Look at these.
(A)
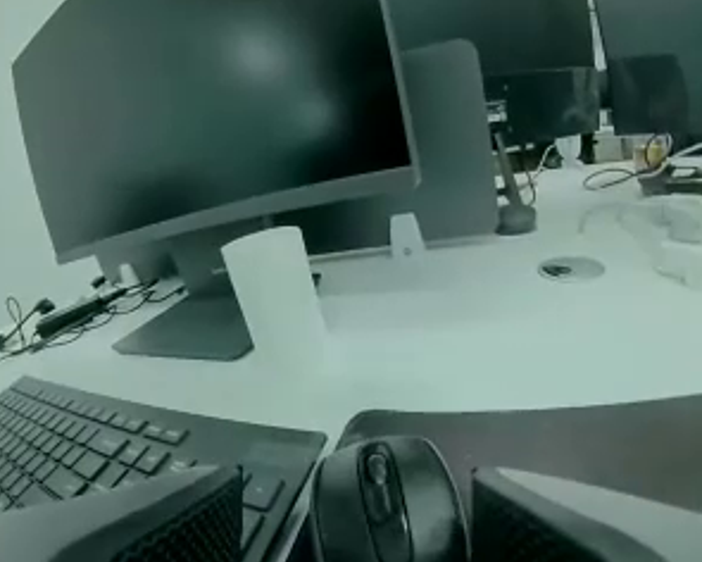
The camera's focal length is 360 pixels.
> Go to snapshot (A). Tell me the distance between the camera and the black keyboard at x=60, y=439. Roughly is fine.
20cm
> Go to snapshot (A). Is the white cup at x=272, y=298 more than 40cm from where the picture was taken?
no
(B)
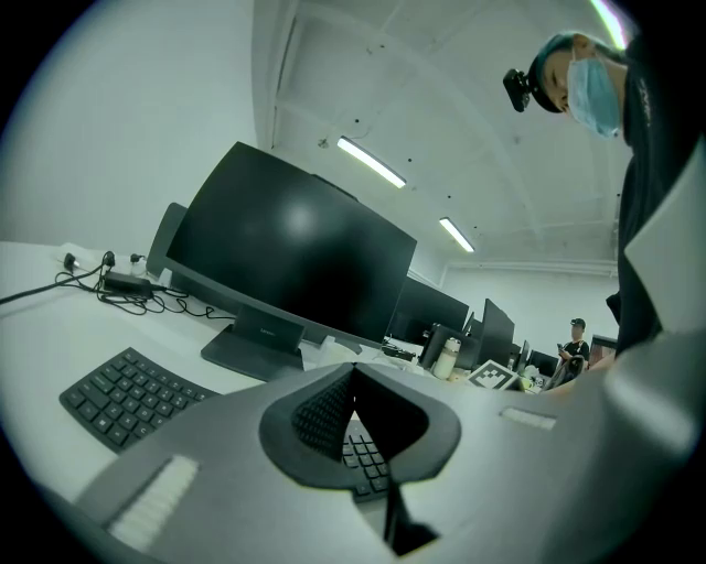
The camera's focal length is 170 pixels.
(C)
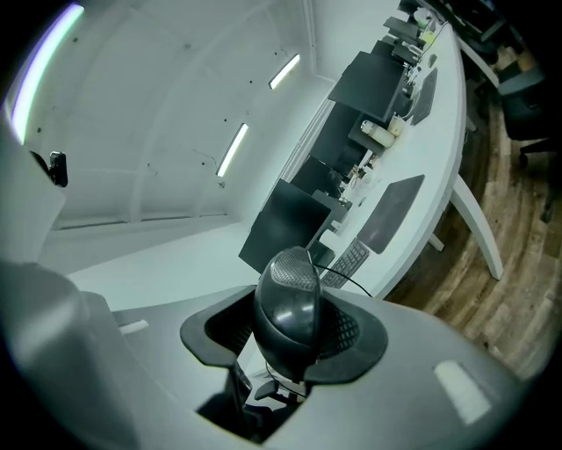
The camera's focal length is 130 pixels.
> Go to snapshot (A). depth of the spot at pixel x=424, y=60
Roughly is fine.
37cm
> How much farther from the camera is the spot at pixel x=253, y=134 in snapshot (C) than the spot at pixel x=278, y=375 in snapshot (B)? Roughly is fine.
296cm
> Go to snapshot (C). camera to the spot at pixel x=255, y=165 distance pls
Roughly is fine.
366cm
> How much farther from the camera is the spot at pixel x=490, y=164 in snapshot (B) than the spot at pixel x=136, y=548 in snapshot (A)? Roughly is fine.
173cm
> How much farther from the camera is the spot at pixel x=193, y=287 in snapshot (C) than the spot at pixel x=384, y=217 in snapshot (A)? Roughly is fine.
108cm
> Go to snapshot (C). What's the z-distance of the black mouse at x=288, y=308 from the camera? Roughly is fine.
8cm
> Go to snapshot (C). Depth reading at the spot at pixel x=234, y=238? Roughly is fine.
312cm
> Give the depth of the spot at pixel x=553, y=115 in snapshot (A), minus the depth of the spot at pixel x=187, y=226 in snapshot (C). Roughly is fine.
-211cm
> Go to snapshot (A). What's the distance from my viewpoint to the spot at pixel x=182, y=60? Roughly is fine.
27cm
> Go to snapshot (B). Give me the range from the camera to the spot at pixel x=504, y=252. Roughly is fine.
334cm
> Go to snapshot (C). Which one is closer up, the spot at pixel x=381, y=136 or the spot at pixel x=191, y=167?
the spot at pixel x=381, y=136
